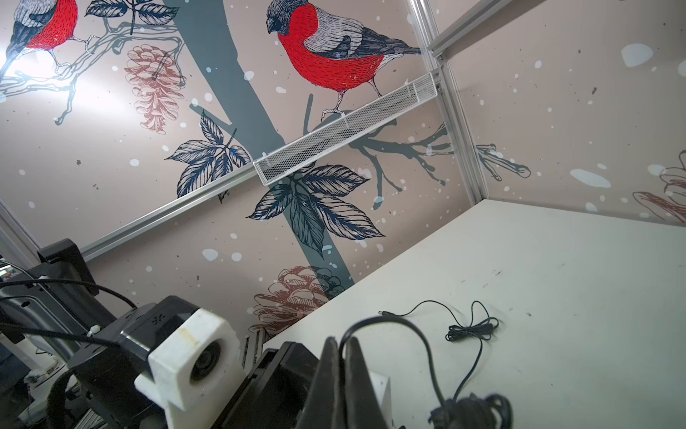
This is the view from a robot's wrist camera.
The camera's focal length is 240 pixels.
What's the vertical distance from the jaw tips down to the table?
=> Approx. 10 in.
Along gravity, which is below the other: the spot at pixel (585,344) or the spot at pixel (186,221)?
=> The spot at pixel (585,344).
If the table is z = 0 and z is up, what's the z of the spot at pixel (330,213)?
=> Approx. 7 in.
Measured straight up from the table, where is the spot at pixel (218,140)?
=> Approx. 18 in.
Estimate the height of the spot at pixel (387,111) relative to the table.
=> Approx. 13 in.
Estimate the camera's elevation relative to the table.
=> Approx. 13 in.
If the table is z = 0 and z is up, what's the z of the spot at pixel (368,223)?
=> Approx. 4 in.
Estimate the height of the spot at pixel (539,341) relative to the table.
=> Approx. 0 in.
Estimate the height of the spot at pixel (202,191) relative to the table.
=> Approx. 14 in.
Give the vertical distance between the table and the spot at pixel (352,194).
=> Approx. 7 in.
